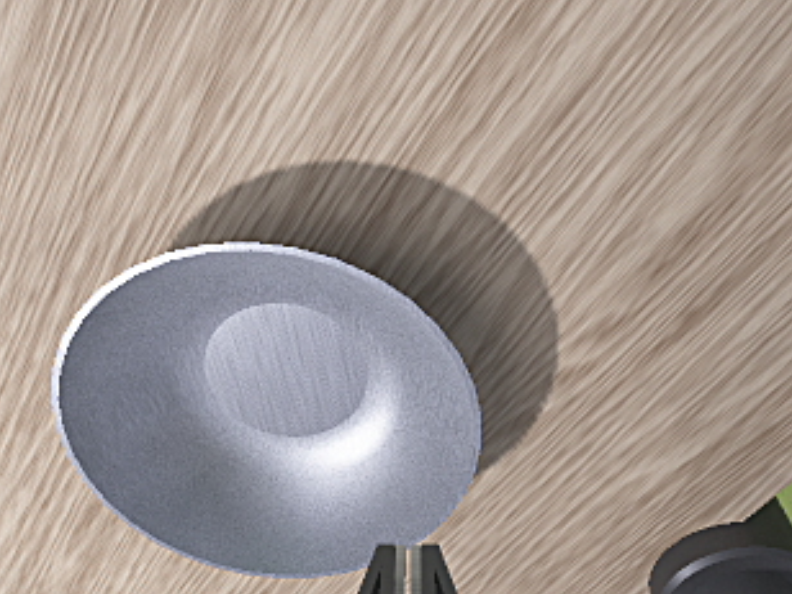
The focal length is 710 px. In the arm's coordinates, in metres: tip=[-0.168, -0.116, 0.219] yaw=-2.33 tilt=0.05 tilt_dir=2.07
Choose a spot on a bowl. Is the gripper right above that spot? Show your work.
Bowl: at (266, 410)
Where the gripper would land: (419, 179)
Offset right in the picture ~ -0.075 m
Offset up in the picture ~ -0.119 m
Picture right, in the arm's axes = (cos(yaw), sin(yaw)) = (cos(-2.33), sin(-2.33)) = (-0.688, -0.725)
Picture up, in the arm's axes = (-sin(yaw), cos(yaw)) = (0.725, -0.688)
Move = offset right * picture right + offset up * picture up = -0.075 * (-0.688, -0.725) + (-0.119) * (0.725, -0.688) = (-0.035, 0.136) m
Goal = tip + move = (-0.168, -0.116) + (-0.035, 0.136) = (-0.203, 0.020) m
Distance to move = sqrt((-0.035)**2 + 0.136**2) = 0.140 m
Lined up (within 0.02 m)? 0.140 >= 0.02, so no
